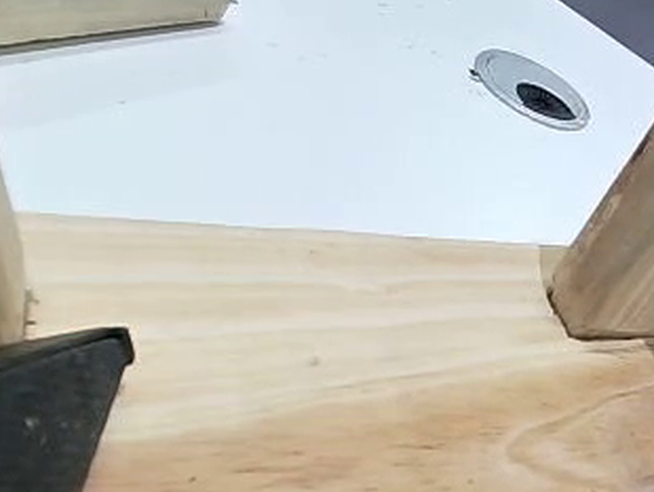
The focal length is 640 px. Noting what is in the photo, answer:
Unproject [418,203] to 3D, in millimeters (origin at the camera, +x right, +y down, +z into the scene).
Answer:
(31, -14, 213)

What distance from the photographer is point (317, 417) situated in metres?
0.113

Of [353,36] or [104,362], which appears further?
[353,36]

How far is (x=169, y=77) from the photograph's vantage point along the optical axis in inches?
8.73

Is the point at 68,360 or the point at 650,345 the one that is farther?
the point at 650,345

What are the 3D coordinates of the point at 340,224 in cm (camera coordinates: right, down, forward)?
(0.4, -0.6, 19.3)

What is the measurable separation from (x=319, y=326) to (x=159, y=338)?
1.16 inches

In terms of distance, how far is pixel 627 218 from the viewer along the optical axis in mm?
130

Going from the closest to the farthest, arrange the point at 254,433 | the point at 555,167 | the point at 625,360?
the point at 254,433
the point at 625,360
the point at 555,167

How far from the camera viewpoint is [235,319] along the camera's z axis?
0.124m

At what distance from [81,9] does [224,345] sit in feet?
0.438

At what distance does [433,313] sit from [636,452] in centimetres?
5.3

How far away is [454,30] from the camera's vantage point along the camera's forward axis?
319 mm

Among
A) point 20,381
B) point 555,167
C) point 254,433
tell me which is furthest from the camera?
point 555,167

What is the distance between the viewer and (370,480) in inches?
4.19

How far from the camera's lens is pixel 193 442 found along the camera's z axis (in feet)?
0.345

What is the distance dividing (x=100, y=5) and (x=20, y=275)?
4.96 inches

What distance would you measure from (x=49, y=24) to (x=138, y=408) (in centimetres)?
13.9

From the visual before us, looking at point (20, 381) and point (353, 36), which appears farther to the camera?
point (353, 36)

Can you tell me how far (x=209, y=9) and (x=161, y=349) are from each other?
0.161 meters

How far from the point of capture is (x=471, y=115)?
26.5 cm

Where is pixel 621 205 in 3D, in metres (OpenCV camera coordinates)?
(0.063, -0.009, 0.131)

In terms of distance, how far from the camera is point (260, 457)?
0.347ft
